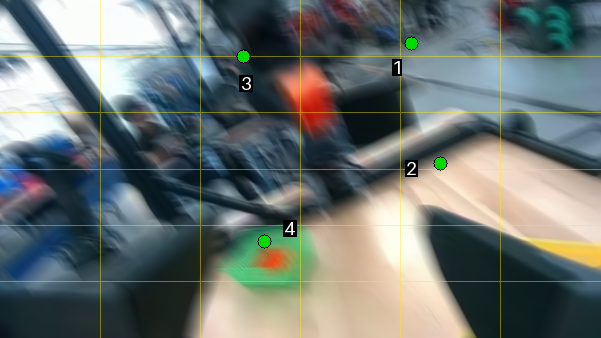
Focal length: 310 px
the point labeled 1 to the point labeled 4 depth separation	486cm.
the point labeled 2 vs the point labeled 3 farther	The point labeled 2.
